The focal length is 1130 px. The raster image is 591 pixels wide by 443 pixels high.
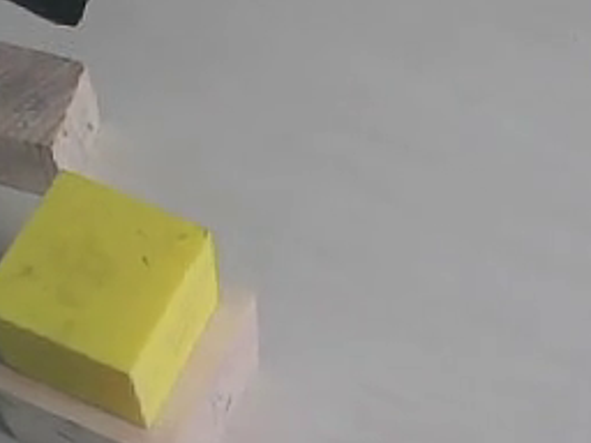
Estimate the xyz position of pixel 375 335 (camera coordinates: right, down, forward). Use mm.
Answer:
(38, 55, 544)

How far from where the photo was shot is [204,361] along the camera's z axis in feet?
1.484

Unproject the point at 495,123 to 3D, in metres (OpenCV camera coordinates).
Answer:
(0.107, -0.052, 0.605)

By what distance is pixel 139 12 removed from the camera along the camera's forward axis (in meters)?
0.638

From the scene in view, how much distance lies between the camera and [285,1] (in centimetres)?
64.4

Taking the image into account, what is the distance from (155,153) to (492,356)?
0.660ft

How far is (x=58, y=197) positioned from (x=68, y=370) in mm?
63

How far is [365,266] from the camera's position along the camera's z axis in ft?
1.844

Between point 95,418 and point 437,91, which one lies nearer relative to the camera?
point 95,418

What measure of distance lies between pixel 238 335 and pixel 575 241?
0.650 feet

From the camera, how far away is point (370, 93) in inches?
24.18

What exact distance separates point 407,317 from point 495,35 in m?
0.182

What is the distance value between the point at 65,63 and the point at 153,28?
79mm

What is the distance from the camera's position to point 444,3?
64.5 cm

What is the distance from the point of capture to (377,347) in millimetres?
540

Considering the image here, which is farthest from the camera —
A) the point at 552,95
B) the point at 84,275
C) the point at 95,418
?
the point at 552,95

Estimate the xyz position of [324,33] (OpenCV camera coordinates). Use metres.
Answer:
(0.016, -0.103, 0.633)

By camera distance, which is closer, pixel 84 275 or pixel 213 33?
pixel 84 275

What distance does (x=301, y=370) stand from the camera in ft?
1.756

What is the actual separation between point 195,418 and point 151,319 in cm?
7.5

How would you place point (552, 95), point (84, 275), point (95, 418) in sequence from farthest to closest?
point (552, 95)
point (95, 418)
point (84, 275)

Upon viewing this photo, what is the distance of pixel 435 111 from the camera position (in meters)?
0.609
